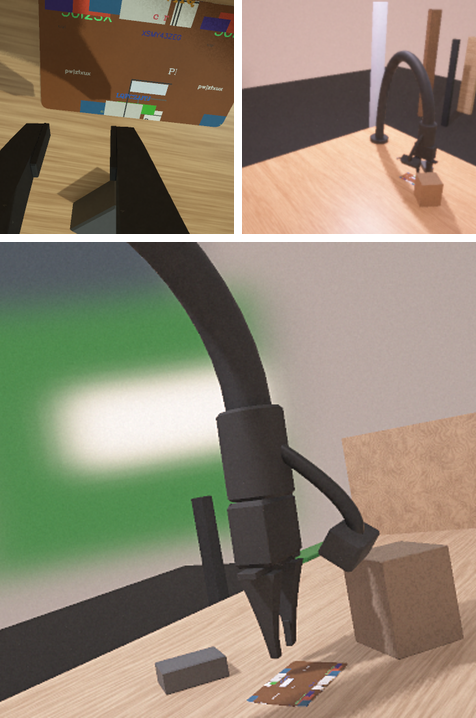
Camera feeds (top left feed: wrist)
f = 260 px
Distance from the jaw tips to the card at pixel x=149, y=57 along the approach axis, in millimetres? Return JSON. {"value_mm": 16}
Lateral offset direction of the card at pixel x=149, y=57 relative to the TCP: left or right? Return JSON. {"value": "right"}
